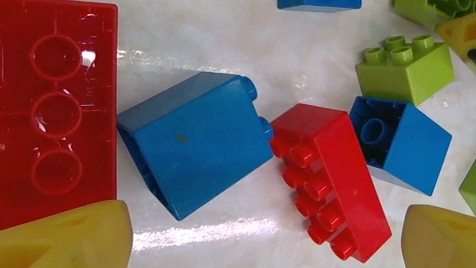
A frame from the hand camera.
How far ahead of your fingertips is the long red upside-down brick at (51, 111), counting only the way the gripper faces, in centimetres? Approx. 2.3 centimetres
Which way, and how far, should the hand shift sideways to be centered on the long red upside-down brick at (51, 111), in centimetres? Left by 6.0 centimetres
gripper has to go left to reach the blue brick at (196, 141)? Yes
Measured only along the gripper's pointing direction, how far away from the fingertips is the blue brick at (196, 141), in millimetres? Approx. 30 millimetres
